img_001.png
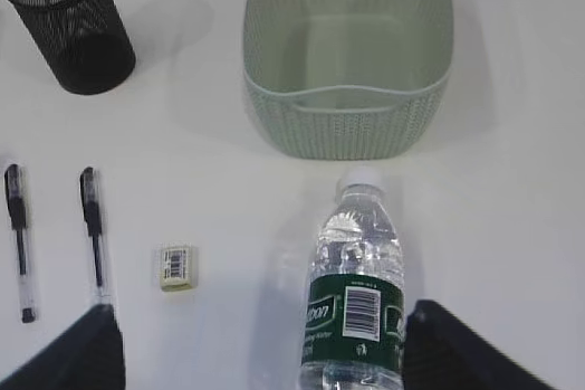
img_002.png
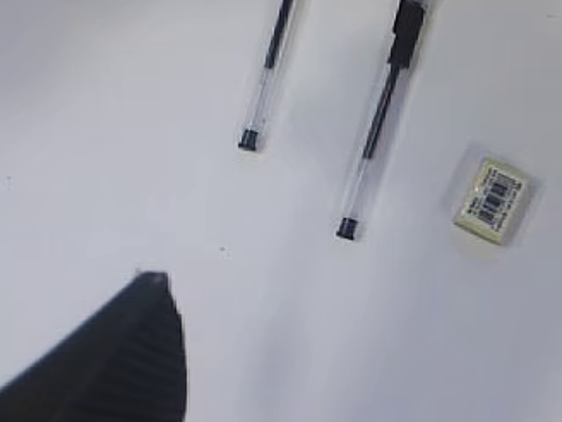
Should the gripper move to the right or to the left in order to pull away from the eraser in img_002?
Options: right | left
left
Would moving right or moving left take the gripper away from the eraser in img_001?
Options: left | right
right
